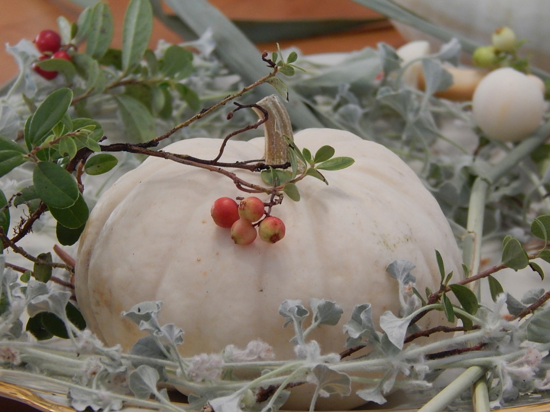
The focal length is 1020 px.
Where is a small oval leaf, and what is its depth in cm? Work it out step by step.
Position in the image: (49, 114)
Opposite edges: (30, 141), (67, 88)
Apparent size = √((67 - 30)² + (141 - 88)²) = 65 px
Physical size ≈ 1.7 cm
Distance from the camera = focal length × physical size / apparent size = 1020 × 1.7 / 65 = 26.7 cm
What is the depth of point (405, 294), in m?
0.279
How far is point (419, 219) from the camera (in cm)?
30.4
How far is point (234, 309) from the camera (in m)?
0.276
